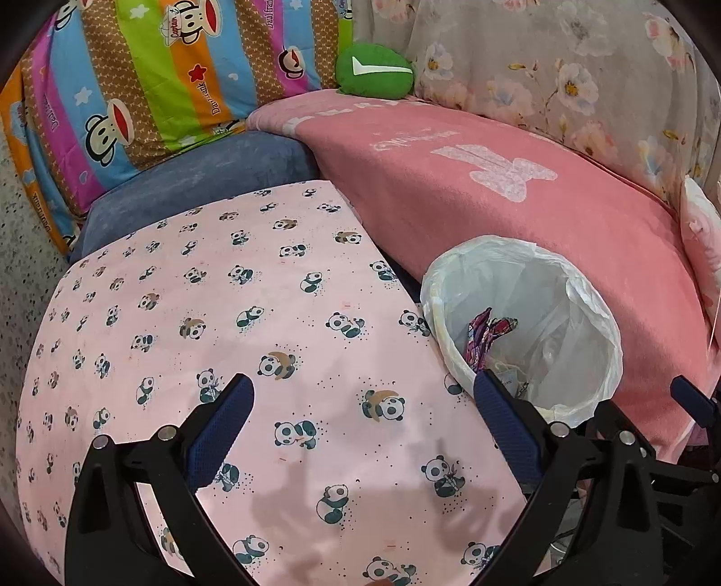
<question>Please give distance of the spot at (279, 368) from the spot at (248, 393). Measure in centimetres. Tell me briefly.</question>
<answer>approx 14.1 centimetres</answer>
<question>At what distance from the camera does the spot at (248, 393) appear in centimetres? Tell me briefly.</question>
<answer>Close to 10.3 centimetres.</answer>
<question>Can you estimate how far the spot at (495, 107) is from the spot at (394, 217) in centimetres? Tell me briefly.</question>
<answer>Roughly 74.3 centimetres.</answer>
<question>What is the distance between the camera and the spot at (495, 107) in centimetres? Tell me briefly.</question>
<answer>Approximately 78.8 centimetres.</answer>
